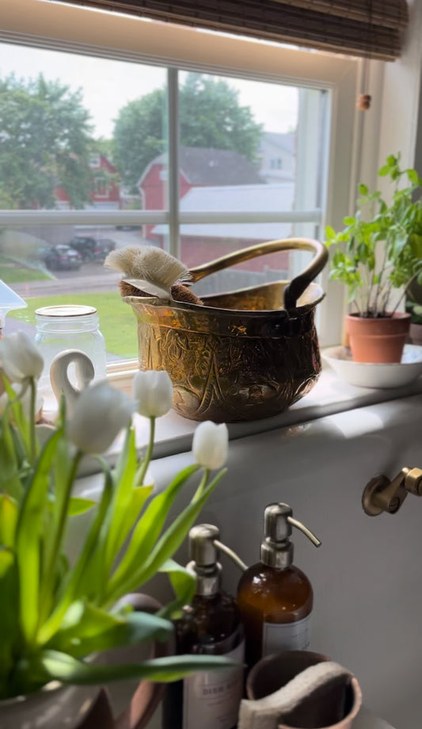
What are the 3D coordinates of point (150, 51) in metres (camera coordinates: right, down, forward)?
(-0.08, -0.42, 0.85)

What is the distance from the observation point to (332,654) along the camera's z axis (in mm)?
789

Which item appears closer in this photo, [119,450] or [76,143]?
[119,450]

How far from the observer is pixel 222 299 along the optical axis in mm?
899

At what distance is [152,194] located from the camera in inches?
36.5

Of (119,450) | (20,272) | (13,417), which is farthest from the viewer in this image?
(20,272)

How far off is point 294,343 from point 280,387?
0.05m

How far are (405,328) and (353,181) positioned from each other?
32 centimetres

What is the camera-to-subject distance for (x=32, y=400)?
439 mm

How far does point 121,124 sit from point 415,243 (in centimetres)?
45

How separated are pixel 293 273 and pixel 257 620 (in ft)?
2.33

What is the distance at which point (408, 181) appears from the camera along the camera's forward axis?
1.09 m

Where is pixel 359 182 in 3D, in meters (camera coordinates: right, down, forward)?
(0.27, -0.33, 1.15)

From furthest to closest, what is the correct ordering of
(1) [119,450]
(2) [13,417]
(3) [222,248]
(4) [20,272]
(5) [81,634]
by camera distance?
(3) [222,248]
(4) [20,272]
(1) [119,450]
(2) [13,417]
(5) [81,634]

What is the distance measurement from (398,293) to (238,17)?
54 centimetres

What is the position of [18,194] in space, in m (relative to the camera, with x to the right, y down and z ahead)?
(-0.24, -0.21, 0.81)

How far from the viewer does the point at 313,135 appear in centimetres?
111

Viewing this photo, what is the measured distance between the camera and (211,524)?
65 cm

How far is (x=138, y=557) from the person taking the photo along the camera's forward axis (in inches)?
17.5

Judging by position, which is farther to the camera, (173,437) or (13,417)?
(173,437)

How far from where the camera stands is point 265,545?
0.57 m

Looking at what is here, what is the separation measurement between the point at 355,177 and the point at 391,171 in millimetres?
207
